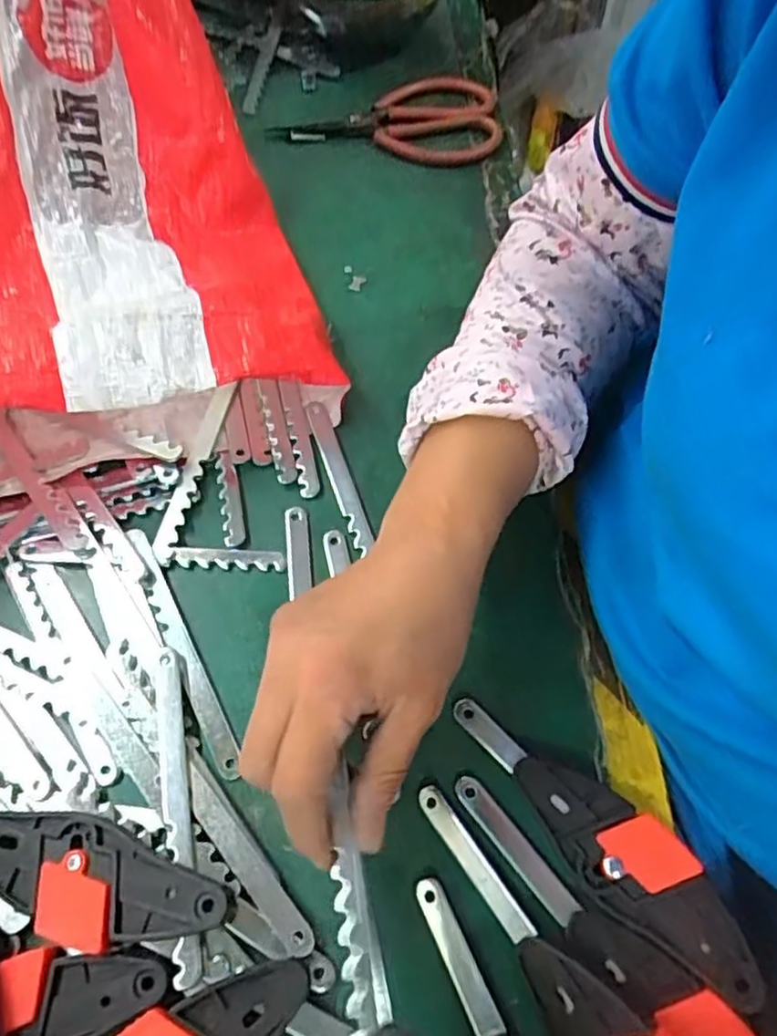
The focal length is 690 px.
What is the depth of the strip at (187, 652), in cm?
36.8
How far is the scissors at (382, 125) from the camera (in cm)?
56.4
